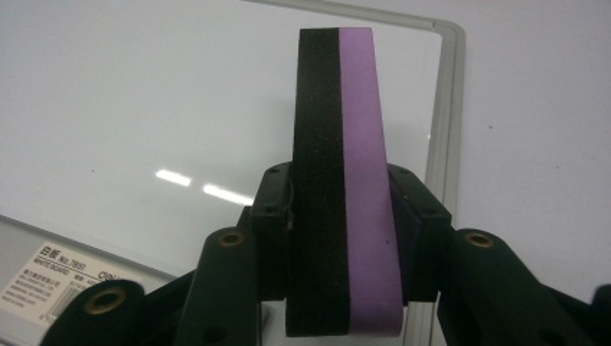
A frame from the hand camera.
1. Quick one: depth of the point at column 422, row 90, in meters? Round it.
0.22 m
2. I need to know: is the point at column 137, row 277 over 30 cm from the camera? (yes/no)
No
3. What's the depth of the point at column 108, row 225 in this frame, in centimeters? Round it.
17 cm
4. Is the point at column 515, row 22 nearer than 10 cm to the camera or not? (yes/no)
No
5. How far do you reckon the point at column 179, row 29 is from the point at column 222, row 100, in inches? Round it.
4 in
